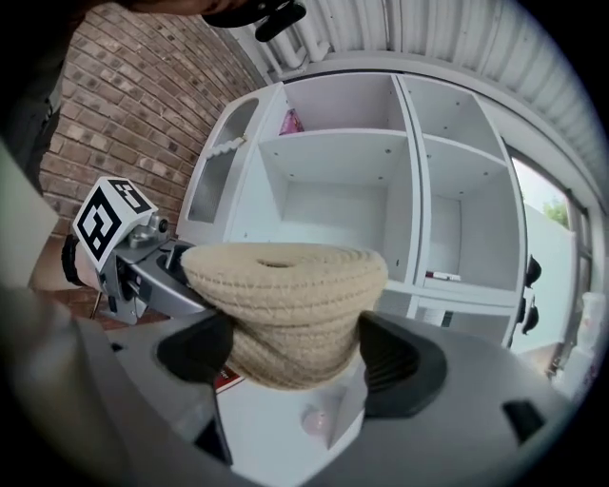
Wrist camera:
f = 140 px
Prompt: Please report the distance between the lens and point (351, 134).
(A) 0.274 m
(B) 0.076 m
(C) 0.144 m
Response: (A)

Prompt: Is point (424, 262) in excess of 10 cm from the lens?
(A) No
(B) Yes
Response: (B)

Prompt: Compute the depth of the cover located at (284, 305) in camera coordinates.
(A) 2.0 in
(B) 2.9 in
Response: (A)

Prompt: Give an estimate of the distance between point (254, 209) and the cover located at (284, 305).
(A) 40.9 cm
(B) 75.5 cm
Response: (A)

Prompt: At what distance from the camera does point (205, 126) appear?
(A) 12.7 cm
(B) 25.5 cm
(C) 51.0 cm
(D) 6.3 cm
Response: (C)

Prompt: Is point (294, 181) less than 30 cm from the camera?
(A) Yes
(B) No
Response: (B)

